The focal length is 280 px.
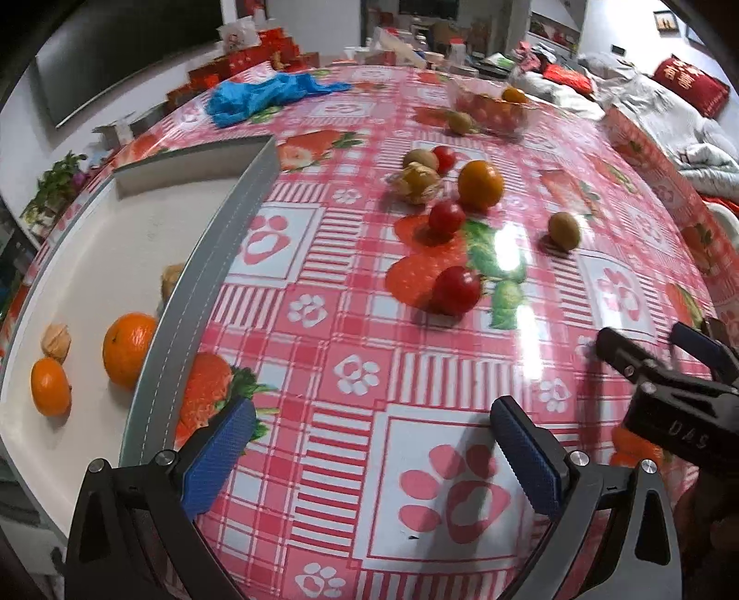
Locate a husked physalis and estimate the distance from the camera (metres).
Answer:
[418,183], 0.164 metres

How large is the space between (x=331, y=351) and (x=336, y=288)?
35 mm

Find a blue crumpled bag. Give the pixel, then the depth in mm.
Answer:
(263, 95), 277 mm

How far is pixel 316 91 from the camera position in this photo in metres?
0.321

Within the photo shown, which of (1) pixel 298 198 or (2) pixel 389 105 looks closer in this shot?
(1) pixel 298 198

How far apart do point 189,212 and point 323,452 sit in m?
0.196

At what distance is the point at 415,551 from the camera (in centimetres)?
8.3

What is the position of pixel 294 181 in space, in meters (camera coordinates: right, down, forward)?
(-0.060, -0.104, 0.197)

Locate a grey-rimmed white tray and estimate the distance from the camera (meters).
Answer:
(208, 257), 0.125 meters

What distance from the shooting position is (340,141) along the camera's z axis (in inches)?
9.12

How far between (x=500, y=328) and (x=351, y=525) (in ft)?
0.375

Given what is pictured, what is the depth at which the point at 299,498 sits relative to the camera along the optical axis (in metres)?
0.095

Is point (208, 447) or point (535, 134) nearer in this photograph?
point (208, 447)

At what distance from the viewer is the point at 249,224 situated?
6.60 inches

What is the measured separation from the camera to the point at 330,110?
0.930 ft

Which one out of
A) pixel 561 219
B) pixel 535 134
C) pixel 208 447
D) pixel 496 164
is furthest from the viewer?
pixel 535 134

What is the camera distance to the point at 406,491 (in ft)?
0.320

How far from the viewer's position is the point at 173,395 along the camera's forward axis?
0.337 feet

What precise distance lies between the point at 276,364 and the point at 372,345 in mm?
45

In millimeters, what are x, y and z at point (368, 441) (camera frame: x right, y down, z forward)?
(-2, 51, 108)
